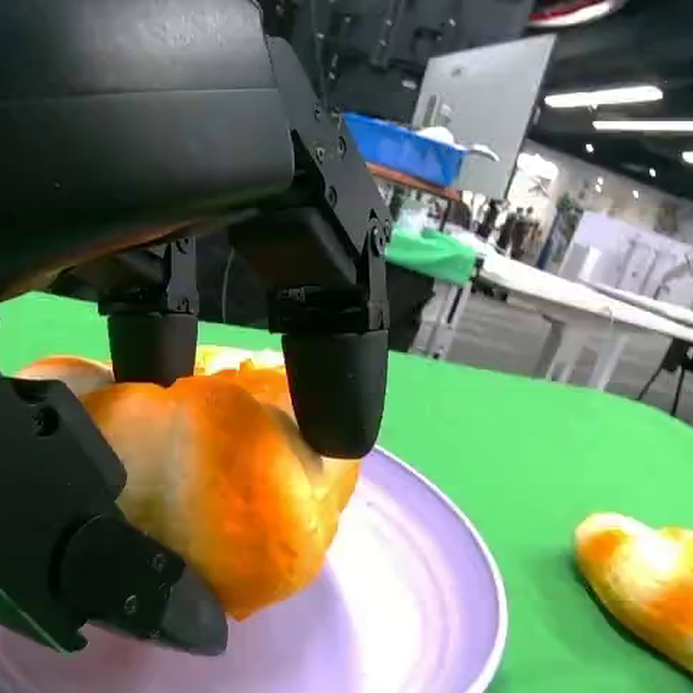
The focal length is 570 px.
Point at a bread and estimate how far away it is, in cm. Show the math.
Location: (677, 585)
Edge pixels: (659, 650), (683, 530)
Span in pixels = sqrt((683 - 659)^2 + (650 - 530)^2) = 122 px
True span ≈ 5.0 cm
Depth = focal length * true span / span in pixels = 570 * 5.0 / 122 = 23.4 cm
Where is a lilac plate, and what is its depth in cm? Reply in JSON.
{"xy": [402, 614], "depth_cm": 19.5}
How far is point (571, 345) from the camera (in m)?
1.231
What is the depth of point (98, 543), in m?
0.089
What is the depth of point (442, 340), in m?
1.076
